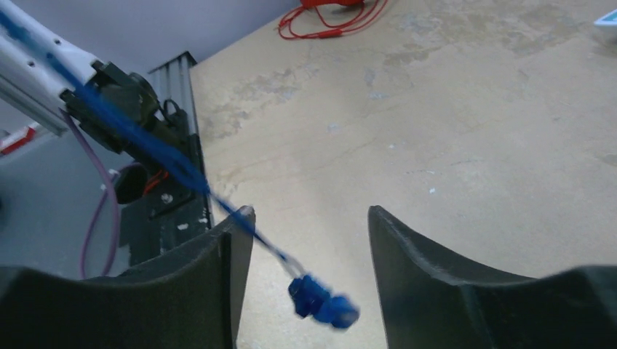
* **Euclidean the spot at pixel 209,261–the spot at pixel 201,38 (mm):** 672
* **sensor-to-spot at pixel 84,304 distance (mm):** 42
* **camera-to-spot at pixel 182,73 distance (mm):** 615
